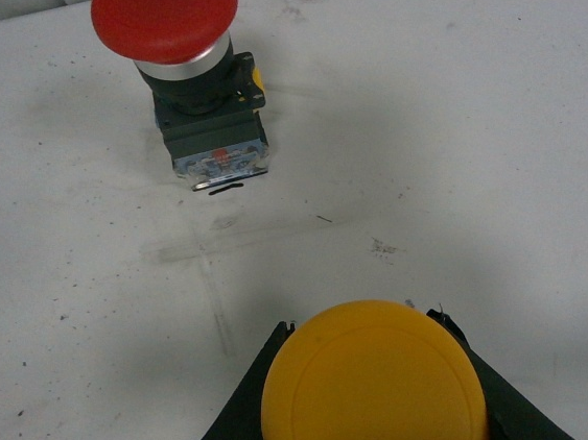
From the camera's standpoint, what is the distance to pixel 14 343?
0.492ft

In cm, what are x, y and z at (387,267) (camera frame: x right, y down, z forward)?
(3.5, 1.8, 15.3)

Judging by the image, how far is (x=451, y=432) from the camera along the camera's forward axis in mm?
62

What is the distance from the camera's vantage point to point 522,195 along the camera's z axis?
16.2cm

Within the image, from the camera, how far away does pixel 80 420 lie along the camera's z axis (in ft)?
0.452

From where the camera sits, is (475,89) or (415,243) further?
(475,89)

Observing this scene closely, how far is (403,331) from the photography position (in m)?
0.070

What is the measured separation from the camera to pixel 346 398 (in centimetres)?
6.5

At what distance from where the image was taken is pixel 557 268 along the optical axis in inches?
5.89

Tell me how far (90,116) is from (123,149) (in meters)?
0.026

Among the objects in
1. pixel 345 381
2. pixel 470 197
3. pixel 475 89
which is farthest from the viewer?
pixel 475 89

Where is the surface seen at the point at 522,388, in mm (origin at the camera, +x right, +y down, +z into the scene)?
(76, 56, 134)

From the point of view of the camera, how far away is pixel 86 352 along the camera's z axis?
147 mm

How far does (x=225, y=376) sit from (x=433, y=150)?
4.75 inches

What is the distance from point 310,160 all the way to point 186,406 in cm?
10.4

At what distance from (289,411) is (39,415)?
0.119 m

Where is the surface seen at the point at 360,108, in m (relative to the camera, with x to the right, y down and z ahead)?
(0.029, -0.049, 0.183)

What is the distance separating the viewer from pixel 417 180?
0.167m

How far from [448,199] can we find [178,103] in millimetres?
106

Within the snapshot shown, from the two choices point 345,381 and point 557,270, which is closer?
point 345,381

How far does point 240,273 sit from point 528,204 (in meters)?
0.115

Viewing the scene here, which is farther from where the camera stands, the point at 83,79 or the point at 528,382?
the point at 83,79

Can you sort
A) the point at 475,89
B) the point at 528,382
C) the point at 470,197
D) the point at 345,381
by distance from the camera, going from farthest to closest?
the point at 475,89
the point at 470,197
the point at 528,382
the point at 345,381
